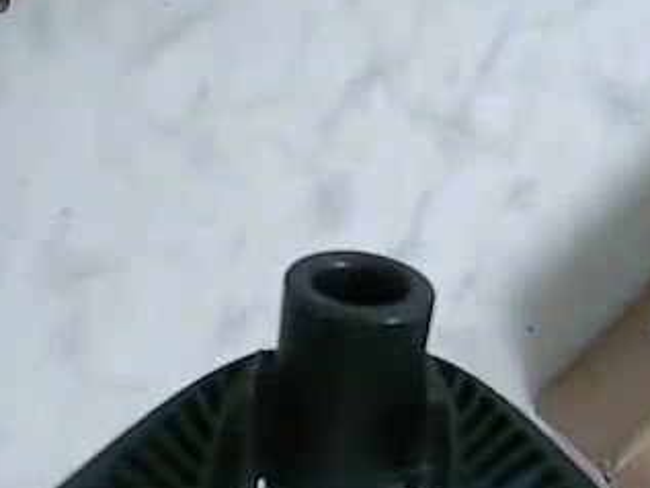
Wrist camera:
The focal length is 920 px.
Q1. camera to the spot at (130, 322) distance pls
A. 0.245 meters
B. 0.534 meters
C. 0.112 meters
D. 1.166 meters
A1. A.

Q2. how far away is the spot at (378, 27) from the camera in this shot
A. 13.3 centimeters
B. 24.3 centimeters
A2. B.

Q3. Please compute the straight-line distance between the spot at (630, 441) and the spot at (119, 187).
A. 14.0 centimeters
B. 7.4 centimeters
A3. A.

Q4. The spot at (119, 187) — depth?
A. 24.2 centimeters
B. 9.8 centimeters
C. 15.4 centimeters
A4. A.

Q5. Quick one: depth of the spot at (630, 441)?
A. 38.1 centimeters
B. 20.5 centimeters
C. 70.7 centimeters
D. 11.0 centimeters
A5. B.

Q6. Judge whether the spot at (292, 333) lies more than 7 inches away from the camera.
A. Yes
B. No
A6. B.

